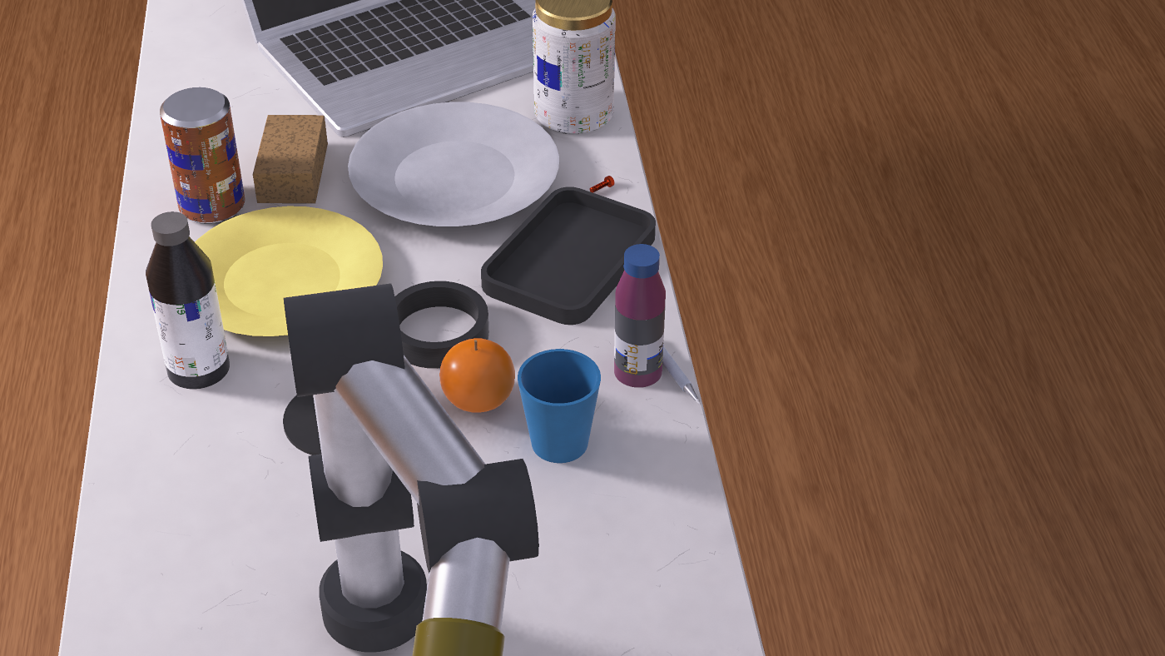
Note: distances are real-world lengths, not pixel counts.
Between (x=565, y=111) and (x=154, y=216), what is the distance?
16.96 inches

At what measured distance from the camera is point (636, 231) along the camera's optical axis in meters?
1.664

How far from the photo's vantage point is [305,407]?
4.845ft

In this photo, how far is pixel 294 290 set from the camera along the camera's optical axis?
159.5cm

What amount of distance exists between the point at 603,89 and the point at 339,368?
2.609 ft

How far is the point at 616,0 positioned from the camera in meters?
3.447

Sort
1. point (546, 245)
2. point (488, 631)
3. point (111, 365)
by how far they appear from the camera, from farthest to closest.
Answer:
point (546, 245), point (111, 365), point (488, 631)

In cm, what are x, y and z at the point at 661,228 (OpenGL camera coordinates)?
(13.5, 16.9, -288.8)

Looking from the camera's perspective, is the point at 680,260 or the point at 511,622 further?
the point at 680,260

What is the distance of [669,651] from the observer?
128.6cm

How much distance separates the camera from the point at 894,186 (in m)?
2.978

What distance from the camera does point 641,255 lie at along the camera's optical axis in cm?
142.9

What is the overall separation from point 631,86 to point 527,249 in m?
1.621

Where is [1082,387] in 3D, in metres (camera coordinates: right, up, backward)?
(0.765, -0.091, -2.597)

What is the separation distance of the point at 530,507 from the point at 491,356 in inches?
16.95

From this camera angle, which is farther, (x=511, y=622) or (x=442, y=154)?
(x=442, y=154)

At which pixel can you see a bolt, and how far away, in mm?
[603,184], 1714 mm

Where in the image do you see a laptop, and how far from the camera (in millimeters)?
[391, 52], 1889 millimeters

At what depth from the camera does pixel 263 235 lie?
5.410ft
